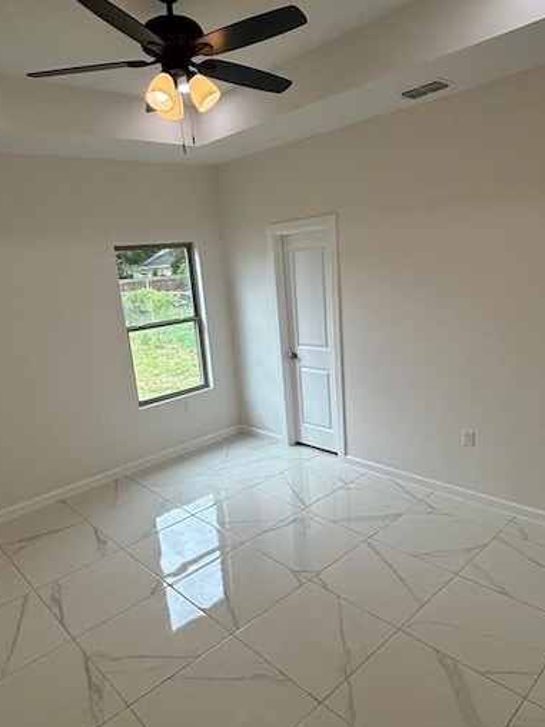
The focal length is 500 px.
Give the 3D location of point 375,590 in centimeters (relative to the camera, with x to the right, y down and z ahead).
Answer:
(57, 126, 269)

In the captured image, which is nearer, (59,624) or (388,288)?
(59,624)

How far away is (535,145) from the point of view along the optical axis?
2935 mm

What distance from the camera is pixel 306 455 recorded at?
4625 mm

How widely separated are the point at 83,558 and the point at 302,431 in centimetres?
239

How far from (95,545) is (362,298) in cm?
267

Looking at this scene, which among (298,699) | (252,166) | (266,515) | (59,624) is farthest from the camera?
(252,166)

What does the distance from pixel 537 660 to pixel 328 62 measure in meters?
3.26

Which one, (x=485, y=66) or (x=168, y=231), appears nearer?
(x=485, y=66)

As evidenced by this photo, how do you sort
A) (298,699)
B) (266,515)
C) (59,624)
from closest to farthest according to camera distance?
(298,699) < (59,624) < (266,515)

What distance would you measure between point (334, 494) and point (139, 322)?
7.43ft

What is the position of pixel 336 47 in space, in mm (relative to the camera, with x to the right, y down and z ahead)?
(353, -1746, 2977)

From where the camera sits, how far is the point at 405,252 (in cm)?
362

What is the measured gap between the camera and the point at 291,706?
77.8 inches

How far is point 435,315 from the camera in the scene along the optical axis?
3.54 meters

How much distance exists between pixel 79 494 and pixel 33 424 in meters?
0.71

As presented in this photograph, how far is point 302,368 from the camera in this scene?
4674mm

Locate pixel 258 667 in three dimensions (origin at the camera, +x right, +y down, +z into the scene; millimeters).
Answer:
(-67, 1404, 2183)

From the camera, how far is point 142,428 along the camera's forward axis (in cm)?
452

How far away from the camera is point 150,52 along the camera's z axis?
220 cm

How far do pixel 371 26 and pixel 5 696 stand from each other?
3751 mm

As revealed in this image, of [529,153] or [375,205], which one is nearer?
[529,153]

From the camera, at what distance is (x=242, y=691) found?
2054mm
